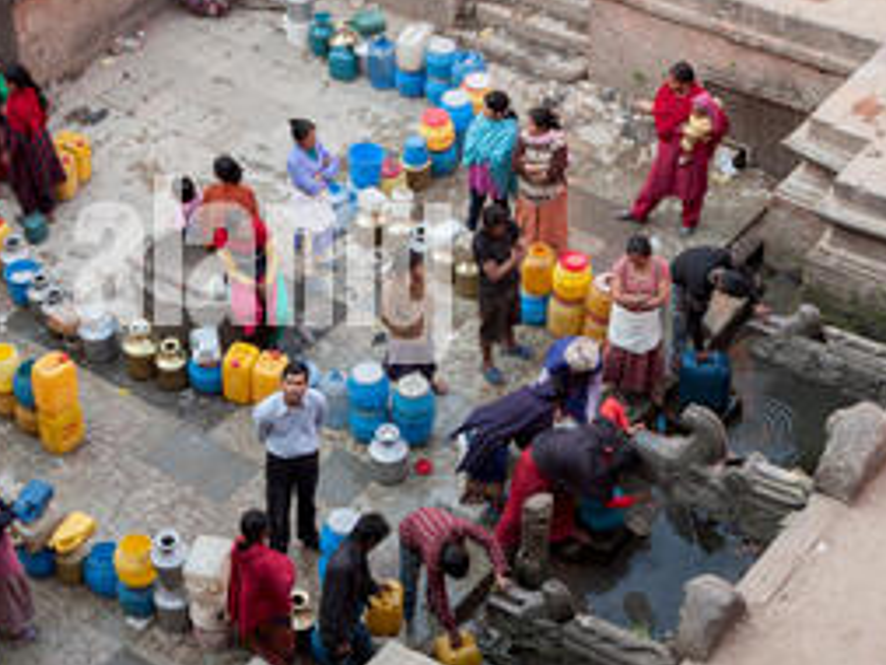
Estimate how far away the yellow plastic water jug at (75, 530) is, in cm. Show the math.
Edges: (54, 551), (91, 514)
True span ~ 30.5 cm
Apparent span = sqrt((91 - 54)**2 + (551 - 514)**2) = 52 px
Focal length ~ 1990 px
Distance from the camera = focal length * true span / apparent span = 1990 * 30.5 / 52 = 1167.2 cm
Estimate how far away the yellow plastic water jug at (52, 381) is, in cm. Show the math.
Edges: (55, 350), (55, 412)
True span ~ 38.2 cm
Apparent span = 412 - 350 = 62 px
Distance from the camera = focal length * true span / apparent span = 1990 * 38.2 / 62 = 1226.1 cm
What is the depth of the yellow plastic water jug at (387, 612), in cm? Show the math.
Edges: (388, 580), (387, 637)
True span ~ 32.0 cm
Apparent span = sqrt((388 - 387)**2 + (637 - 580)**2) = 57 px
Distance from the camera = focal length * true span / apparent span = 1990 * 32.0 / 57 = 1117.2 cm
